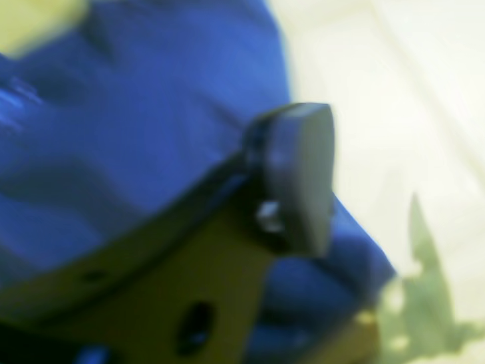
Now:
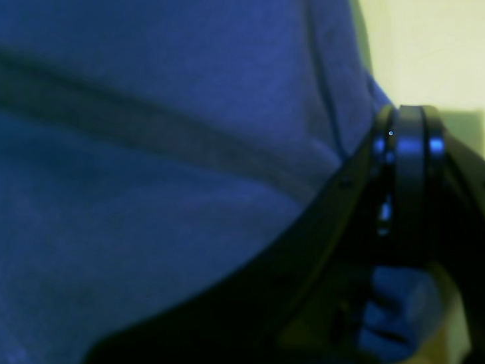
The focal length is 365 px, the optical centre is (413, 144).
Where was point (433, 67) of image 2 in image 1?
[385, 214]
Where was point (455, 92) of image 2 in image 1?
[396, 226]
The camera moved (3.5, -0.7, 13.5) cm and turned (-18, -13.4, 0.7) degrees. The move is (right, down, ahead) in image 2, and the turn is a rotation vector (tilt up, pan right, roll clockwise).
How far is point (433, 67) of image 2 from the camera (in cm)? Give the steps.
Same point in image 1: (385, 214)
Lens distortion: small
With the camera's turn undone = (385, 214) rotated by (18, 13.4, -0.7) degrees = (472, 98)
Disparity in x = 472 - 433 = 39 px
Pixels from centre = 472 - 413 = 59 px
Depth = (focal length * move right - pixels from centre * move ahead) / disparity = (365 * 3.5 - 59 * 13.5) / 39 = (1277.5 - 796.5) / 39 = 481 / 39 = 12.3 cm
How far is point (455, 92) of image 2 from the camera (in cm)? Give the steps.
Same point in image 1: (396, 226)
Lens distortion: small
With the camera's turn undone = (396, 226) rotated by (18, 13.4, -0.7) degrees = (483, 109)
Disparity in x = 483 - 455 = 28 px
Pixels from centre = 483 - 413 = 70 px
Depth = (focal length * move right - pixels from centre * move ahead) / disparity = (365 * 3.5 - 70 * 13.5) / 28 = (1277.5 - 945) / 28 = 332.5 / 28 = 11.9 cm
